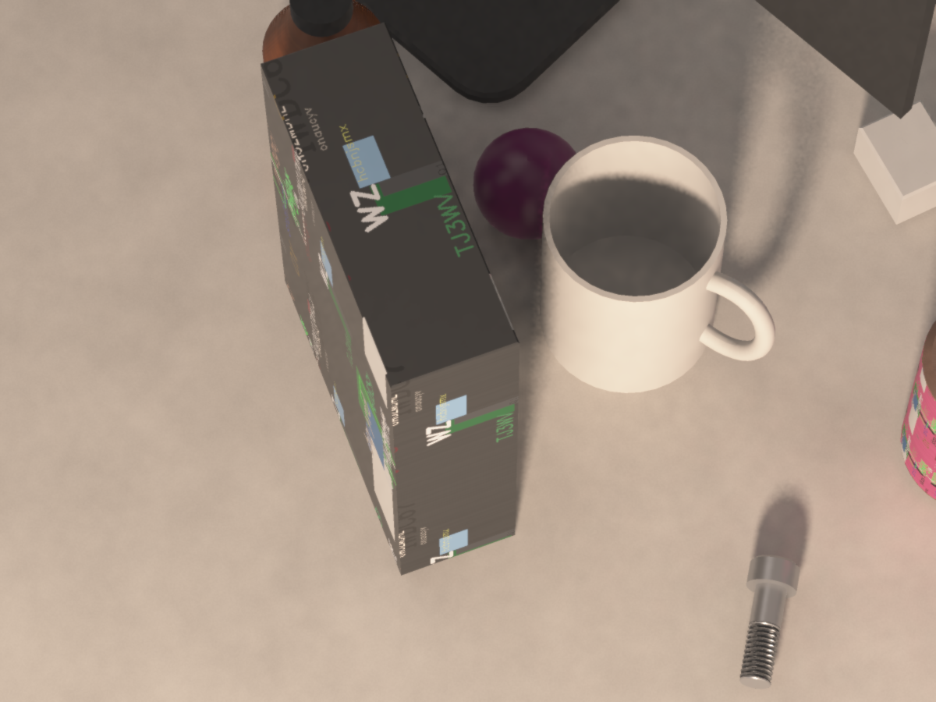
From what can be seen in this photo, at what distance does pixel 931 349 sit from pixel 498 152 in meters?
0.250

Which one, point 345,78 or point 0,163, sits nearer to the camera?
point 345,78

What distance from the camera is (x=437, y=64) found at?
1.982 m

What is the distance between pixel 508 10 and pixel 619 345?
22.3 centimetres

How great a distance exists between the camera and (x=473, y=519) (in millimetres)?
1847

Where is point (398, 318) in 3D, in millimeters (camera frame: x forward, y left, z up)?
(1675, 31, 14)

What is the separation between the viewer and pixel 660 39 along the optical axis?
6.557 feet

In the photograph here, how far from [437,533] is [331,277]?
16.9cm

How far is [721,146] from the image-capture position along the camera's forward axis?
197.4cm

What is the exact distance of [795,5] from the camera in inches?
71.24

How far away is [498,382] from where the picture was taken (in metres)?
1.702

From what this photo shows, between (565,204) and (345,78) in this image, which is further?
(565,204)

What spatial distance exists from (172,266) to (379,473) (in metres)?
0.196

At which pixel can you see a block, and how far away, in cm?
(901, 161), 193.5 cm

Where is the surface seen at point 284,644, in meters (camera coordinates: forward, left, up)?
(1.867, 0.090, -0.143)

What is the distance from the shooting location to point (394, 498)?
70.62 inches

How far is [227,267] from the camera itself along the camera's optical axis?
1.947m

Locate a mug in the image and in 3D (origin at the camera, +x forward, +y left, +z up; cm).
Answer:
(638, 247), at (194.7, -8.7, 5.3)

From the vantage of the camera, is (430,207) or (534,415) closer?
(430,207)
